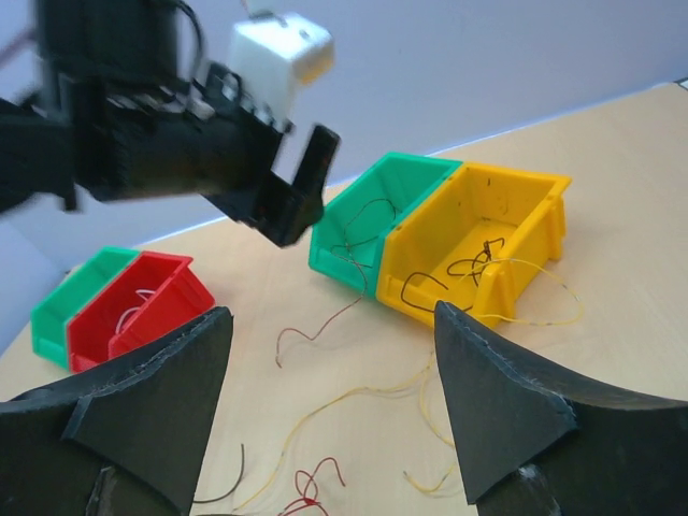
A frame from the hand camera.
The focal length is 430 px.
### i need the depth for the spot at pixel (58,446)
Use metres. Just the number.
0.061

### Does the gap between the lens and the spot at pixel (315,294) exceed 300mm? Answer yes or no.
Yes

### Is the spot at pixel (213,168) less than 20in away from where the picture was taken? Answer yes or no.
Yes

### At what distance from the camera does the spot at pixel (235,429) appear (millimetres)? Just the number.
418

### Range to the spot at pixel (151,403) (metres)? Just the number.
0.089

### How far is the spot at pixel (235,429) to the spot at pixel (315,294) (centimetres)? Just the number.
18.1

